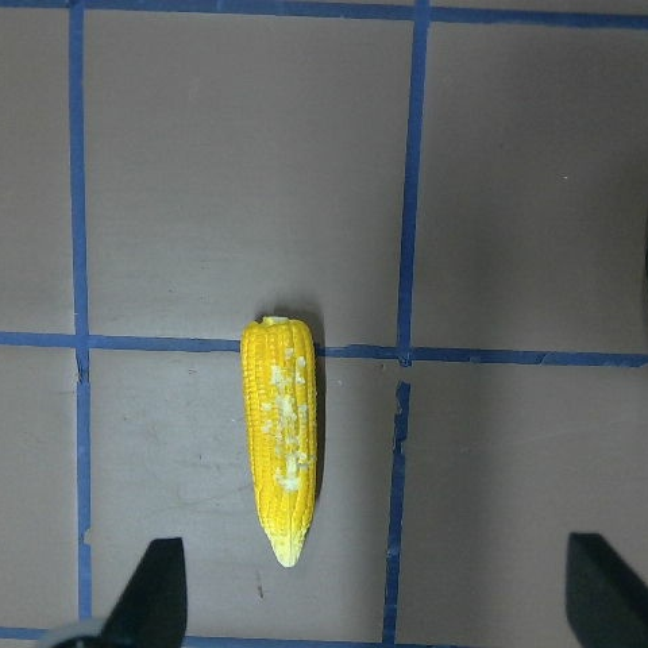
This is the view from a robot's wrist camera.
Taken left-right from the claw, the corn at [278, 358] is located 4.3 cm to the left.
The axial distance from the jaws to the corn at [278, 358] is 25.6 cm.
